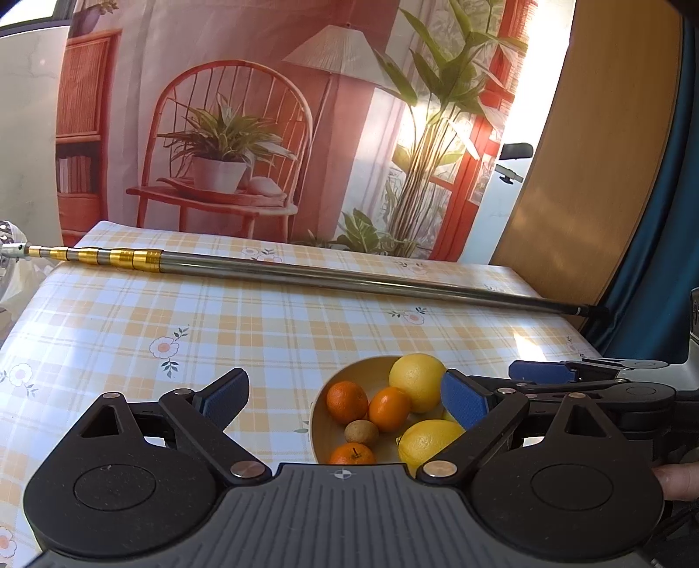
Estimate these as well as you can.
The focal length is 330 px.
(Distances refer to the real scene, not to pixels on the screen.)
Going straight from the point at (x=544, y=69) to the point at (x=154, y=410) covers 1.075 meters.
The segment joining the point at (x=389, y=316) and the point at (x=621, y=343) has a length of 0.529 meters.
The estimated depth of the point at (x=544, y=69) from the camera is 0.629 meters.
